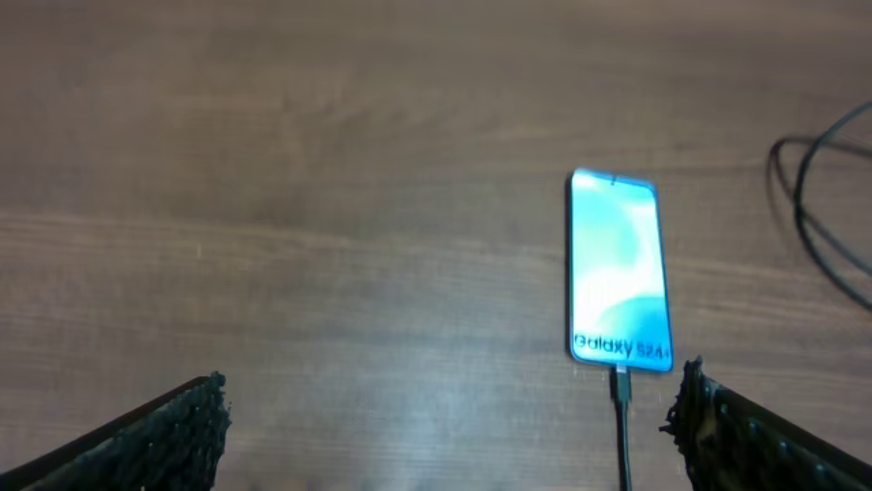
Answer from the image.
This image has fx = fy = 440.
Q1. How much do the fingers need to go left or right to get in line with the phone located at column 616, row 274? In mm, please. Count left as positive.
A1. -135

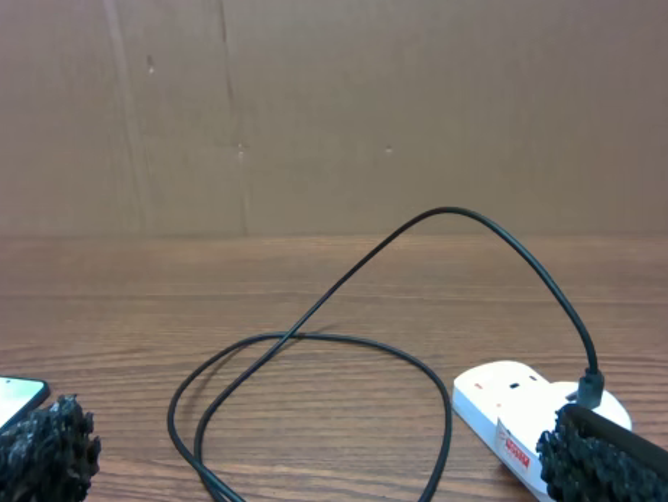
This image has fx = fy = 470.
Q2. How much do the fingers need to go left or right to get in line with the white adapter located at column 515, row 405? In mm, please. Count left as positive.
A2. -110

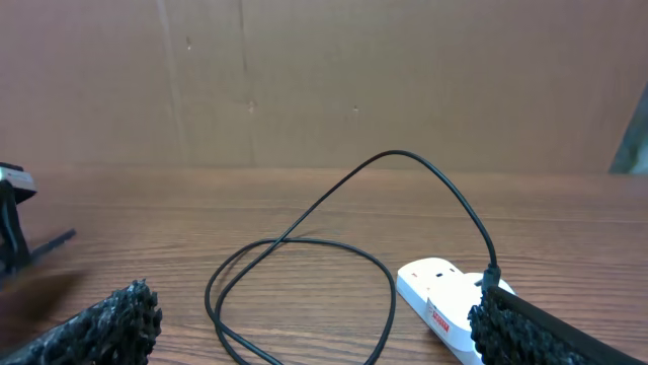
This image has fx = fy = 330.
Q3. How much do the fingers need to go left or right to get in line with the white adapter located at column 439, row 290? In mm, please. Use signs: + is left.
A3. -99

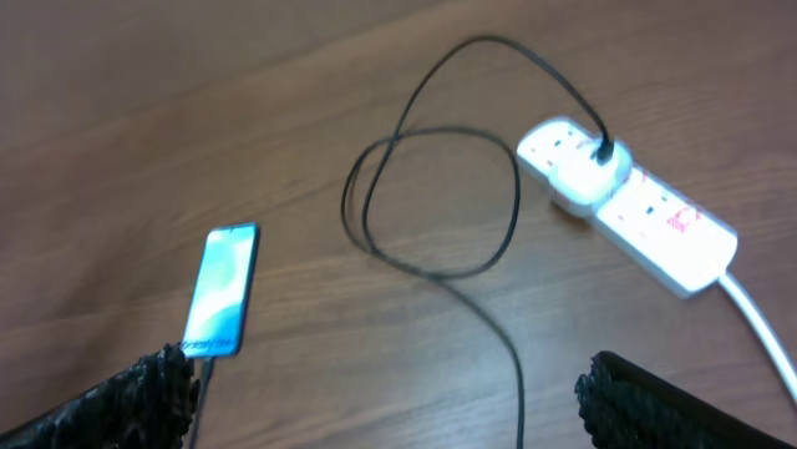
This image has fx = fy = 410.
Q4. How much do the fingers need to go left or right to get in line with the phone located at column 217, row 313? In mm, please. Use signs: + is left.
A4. 205

